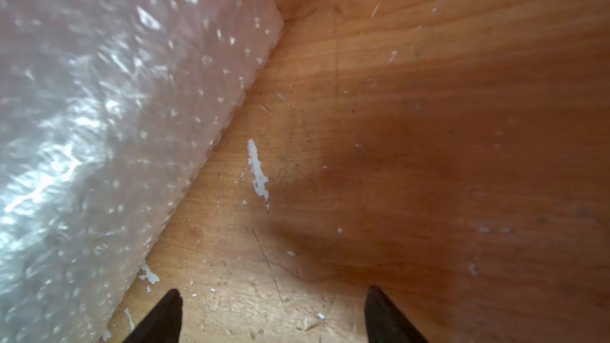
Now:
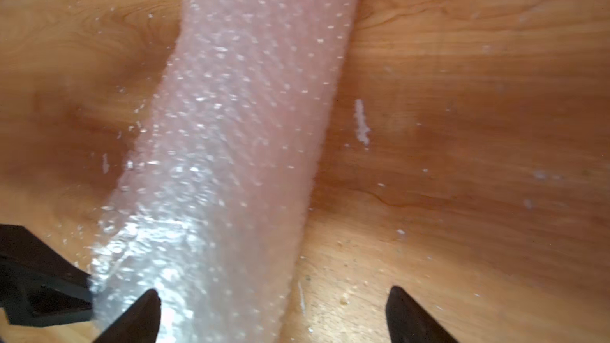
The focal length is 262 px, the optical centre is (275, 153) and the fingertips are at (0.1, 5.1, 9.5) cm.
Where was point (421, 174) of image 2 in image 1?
[336, 235]
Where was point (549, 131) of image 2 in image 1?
[488, 164]
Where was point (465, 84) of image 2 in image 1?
[375, 107]
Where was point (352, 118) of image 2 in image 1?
[246, 166]
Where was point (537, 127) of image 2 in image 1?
[471, 160]
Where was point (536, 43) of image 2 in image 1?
[455, 40]
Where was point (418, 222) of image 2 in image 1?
[340, 302]
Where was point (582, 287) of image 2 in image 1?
out of view
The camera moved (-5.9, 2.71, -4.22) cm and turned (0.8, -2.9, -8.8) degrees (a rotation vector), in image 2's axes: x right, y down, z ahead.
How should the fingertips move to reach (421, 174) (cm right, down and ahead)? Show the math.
In image 1: (336, 235)
Lens distortion: small
With the camera's turn undone = (336, 235) rotated by (-0.8, 2.9, 8.8) degrees = (337, 250)
Disparity in x = 337 − 421 = -84 px
Pixels from centre = 337 − 275 = 62 px
Depth = (focal length × move right − pixels from centre × move ahead) ÷ disparity = (262 × (-5.9) − 62 × (-4.22)) ÷ (-84) = (-1545.8 − (-261.64)) ÷ (-84) = -1284.16 ÷ (-84) = 15.3 cm
Right of the camera = (x − centre x) × depth ÷ focal length = (421 − 275) × 15.3 ÷ 262 = 8.5 cm
Down from the camera = (y − centre y) × depth ÷ focal length = (174 − 153) × 15.3 ÷ 262 = 1.2 cm
Offset = (right, down, depth) − fingertips = (8.5, 1.2, 15.3) − (0.1, 5.1, 9.5) = (8.4, -3.9, 5.8) cm
Would closing now pinch that exact spot? no
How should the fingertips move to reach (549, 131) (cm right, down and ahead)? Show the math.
In image 1: (488, 164)
Lens distortion: small
With the camera's turn undone = (488, 164) rotated by (-0.8, 2.9, 8.8) degrees = (507, 203)
Disparity in y = 203 − 131 = 72 px
Pixels from centre = 203 − 153 = 50 px
Depth = (focal length × move down − pixels from centre × move ahead) ÷ disparity = (262 × 2.71 − 50 × (-4.22)) ÷ 72 = (710.02 − (-211)) ÷ 72 = 921.02 ÷ 72 = 12.8 cm
Right of the camera = (x − centre x) × depth ÷ focal length = (549 − 275) × 12.8 ÷ 262 = 13.4 cm
Down from the camera = (y − centre y) × depth ÷ focal length = (131 − 153) × 12.8 ÷ 262 = -1.1 cm
Offset = (right, down, depth) − fingertips = (13.4, -1.1, 12.8) − (0.1, 5.1, 9.5) = (13.3, -6.2, 3.3) cm
Would closing now pinch that exact spot? no
